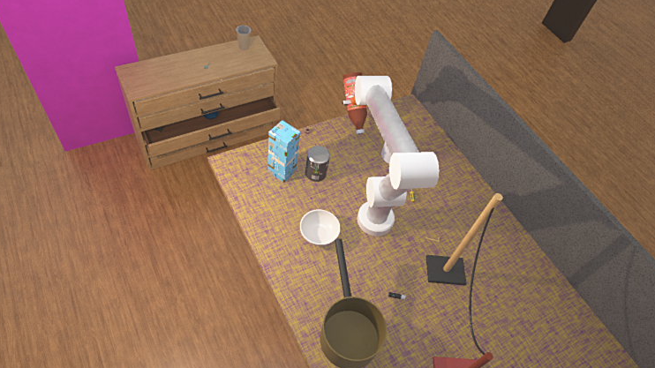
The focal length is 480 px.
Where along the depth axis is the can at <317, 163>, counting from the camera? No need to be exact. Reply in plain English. It's roughly 1.6 meters from the lens.
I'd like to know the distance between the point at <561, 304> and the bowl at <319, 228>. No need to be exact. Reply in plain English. My estimate is 0.8 meters.
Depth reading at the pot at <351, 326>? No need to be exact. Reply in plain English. The pot at <351, 326> sits about 1.4 meters away.
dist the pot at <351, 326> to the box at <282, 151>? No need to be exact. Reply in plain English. Roughly 0.6 meters.
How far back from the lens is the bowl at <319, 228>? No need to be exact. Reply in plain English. Roughly 1.5 meters.
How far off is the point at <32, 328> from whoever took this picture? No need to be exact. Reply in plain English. It's about 2.1 meters away.
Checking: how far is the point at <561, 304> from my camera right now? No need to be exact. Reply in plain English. It's roughly 1.5 meters from the lens.
